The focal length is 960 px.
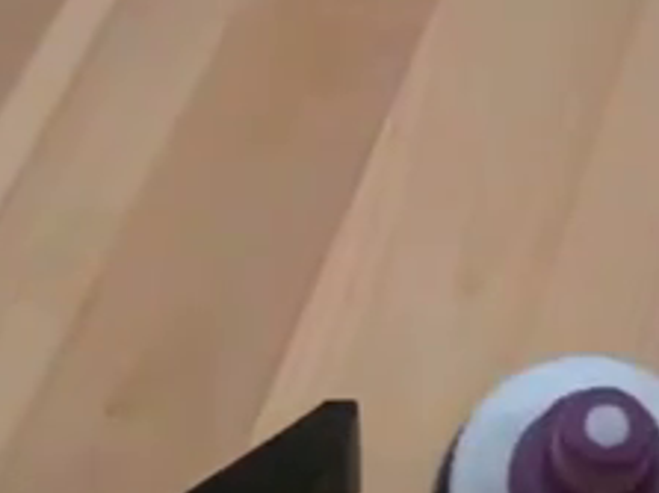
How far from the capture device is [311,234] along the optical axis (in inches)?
8.39

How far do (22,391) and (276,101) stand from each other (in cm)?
8.6

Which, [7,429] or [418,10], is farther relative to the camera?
[418,10]

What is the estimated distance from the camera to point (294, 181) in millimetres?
220

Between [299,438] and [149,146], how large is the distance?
0.148 meters

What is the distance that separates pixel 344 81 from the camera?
22.8 cm

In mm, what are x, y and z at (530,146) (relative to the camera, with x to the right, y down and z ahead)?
(45, -22, 212)

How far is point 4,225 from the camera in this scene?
229mm

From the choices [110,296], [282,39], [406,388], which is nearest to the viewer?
[406,388]

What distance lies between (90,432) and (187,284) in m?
0.037

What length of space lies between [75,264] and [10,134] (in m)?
0.041

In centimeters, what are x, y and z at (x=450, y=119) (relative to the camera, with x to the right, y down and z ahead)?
(2.8, -2.9, 21.9)

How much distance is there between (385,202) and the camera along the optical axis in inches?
8.39

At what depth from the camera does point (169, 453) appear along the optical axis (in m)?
0.198

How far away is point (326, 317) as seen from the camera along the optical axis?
8.05 inches

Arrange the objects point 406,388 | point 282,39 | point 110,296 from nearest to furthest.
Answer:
point 406,388, point 110,296, point 282,39

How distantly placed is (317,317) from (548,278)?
4.9cm

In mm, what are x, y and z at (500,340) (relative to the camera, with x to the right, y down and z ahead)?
(36, 20, 195)

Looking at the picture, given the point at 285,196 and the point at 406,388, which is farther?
the point at 285,196

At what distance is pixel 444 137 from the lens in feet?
0.712

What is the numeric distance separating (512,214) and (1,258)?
11.6 cm

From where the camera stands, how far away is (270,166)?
22.2cm
